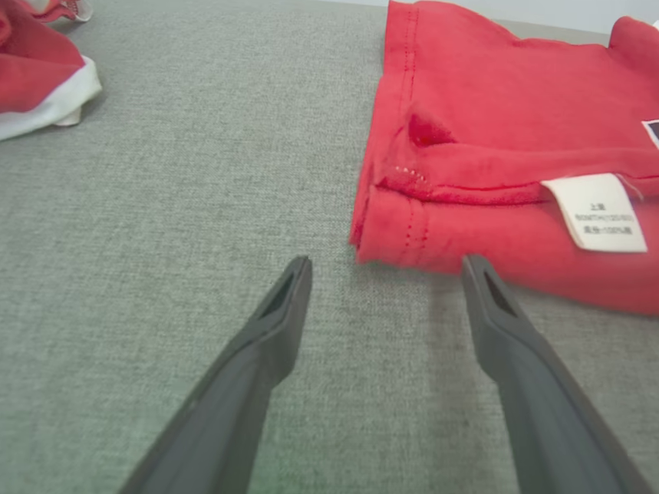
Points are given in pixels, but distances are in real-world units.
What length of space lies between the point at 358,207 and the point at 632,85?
20.2 cm

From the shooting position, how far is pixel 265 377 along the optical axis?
0.080m

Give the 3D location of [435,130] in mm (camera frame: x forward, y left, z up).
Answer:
(141, -41, 45)

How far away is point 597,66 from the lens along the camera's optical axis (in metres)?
0.214

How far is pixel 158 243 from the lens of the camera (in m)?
0.137

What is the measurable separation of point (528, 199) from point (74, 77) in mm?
200

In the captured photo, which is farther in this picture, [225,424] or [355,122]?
[355,122]

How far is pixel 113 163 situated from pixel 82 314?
0.068 metres

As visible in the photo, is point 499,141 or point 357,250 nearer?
point 357,250

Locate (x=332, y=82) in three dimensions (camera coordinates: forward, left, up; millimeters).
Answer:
(199, -2, 87)

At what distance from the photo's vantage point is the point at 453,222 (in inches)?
4.44

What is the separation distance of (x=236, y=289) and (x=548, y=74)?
8.38 inches

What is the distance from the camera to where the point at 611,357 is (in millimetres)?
106

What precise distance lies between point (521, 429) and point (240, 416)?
0.052 metres

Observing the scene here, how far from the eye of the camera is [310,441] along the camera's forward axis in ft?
0.327

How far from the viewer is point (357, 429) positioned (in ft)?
0.329

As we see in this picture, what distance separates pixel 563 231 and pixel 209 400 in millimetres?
110

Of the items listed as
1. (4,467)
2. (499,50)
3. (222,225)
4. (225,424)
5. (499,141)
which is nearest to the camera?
(225,424)

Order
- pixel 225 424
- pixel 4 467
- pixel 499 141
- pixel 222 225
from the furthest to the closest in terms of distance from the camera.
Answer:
pixel 499 141 → pixel 222 225 → pixel 4 467 → pixel 225 424

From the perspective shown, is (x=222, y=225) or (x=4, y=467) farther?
(x=222, y=225)

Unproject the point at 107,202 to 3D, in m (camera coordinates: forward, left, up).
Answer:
(0.150, 0.082, 0.017)

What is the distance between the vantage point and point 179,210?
14.6 centimetres

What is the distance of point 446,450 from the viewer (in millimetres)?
96
